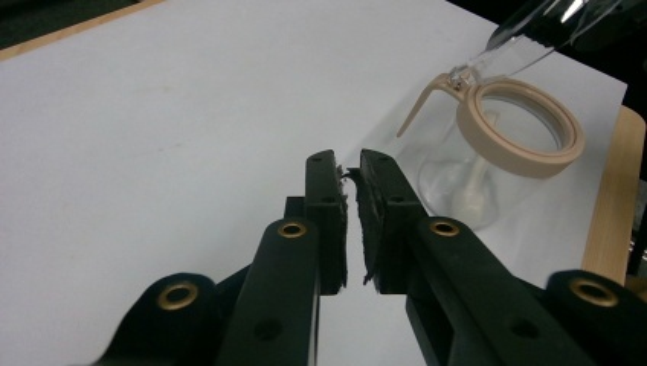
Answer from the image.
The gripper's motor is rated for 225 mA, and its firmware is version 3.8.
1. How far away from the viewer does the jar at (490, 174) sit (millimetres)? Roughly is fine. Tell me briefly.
225 millimeters.
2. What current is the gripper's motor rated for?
225 mA
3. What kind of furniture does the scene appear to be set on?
Table
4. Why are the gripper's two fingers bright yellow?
The gripper's fingers are not yellow; they are black.
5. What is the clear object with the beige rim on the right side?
It is a clear, see-through container with an open lid.
